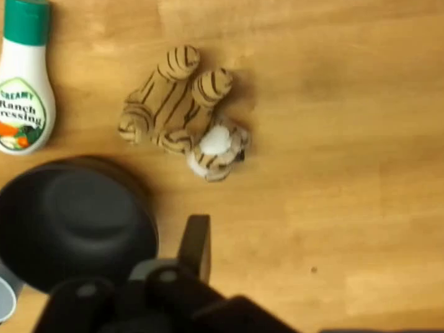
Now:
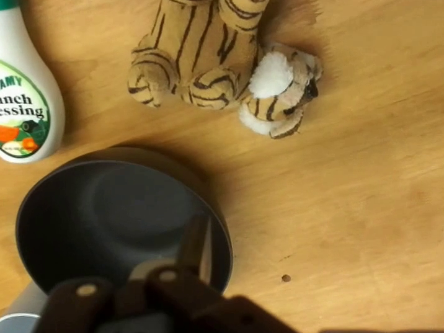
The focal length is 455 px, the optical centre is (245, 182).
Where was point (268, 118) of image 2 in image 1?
[207, 166]
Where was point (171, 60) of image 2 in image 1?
[151, 114]
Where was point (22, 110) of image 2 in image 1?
[25, 117]
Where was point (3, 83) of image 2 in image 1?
[18, 95]
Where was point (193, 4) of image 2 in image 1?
[175, 81]
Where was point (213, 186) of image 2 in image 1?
[152, 201]
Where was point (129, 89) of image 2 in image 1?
[119, 128]
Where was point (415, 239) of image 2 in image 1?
[289, 270]
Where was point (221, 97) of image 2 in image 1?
[182, 150]
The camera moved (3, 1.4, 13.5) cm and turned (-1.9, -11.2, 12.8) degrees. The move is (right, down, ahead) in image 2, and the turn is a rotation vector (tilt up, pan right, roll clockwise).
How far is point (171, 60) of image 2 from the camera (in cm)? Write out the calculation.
In image 1: (151, 114)
Lens distortion: small
With the camera's turn undone = (151, 114) rotated by (1.9, 11.2, -12.8) degrees = (226, 113)
Shift in x = 226 - 171 = 55 px
Pixels from centre = 226 - 245 = -19 px
Depth = (focal length * move right - pixels from centre * move ahead) / shift = (455 * 3 - (-19) * 13.5) / 55 = (1365 - (-256.5)) / 55 = 1621.5 / 55 = 29.5 cm
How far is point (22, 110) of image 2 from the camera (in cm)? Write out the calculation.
In image 1: (25, 117)
Lens distortion: small
With the camera's turn undone = (25, 117) rotated by (1.9, 11.2, -12.8) degrees = (116, 144)
Shift in x = 116 - 22 = 94 px
Pixels from centre = 116 - 245 = -129 px
Depth = (focal length * move right - pixels from centre * move ahead) / shift = (455 * 3 - (-129) * 13.5) / 94 = (1365 - (-1741.5)) / 94 = 3106.5 / 94 = 33.0 cm
